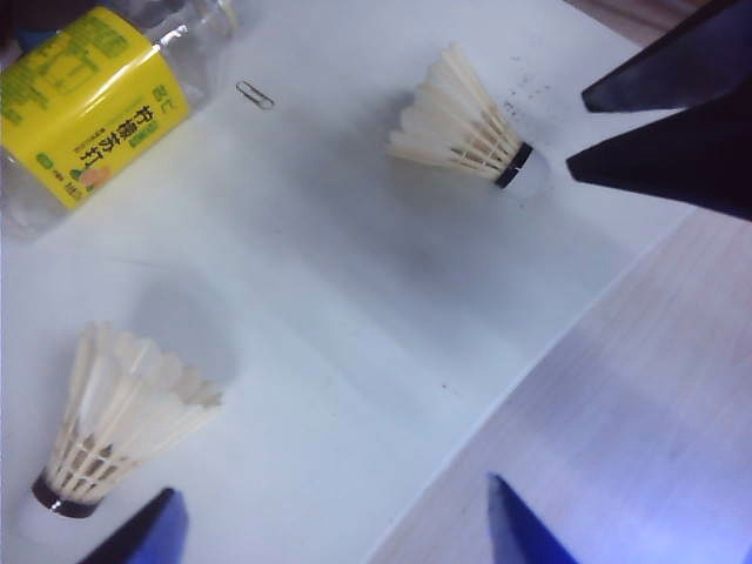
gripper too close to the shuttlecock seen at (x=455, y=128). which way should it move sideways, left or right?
left
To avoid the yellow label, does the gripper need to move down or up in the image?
down
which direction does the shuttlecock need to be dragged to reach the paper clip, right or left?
left
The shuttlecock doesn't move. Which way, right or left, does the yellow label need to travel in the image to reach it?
right
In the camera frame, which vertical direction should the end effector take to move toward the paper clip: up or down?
up
